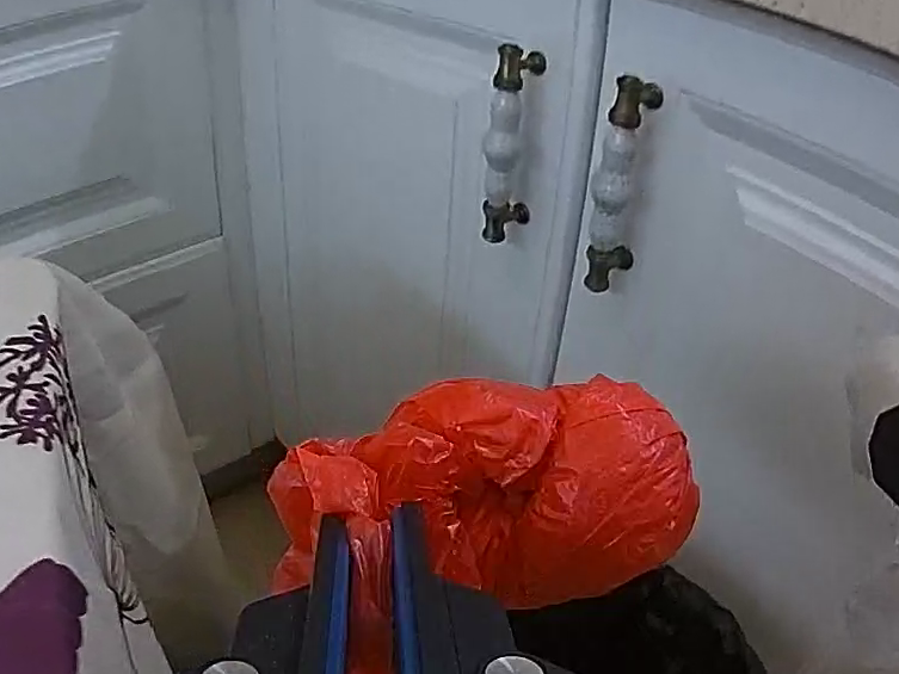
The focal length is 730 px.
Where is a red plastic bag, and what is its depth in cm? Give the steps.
Pixel: (547, 492)
Edges: (421, 393), (524, 607)
Apparent size = √((524 − 421)² + (607 − 393)²) = 237 px
Actual size ≈ 4.4 cm
Distance = focal length × actual size ÷ apparent size = 730 × 4.4 ÷ 237 = 13.6 cm
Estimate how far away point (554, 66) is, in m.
0.365
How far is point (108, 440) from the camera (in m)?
0.368
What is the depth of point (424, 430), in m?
0.130
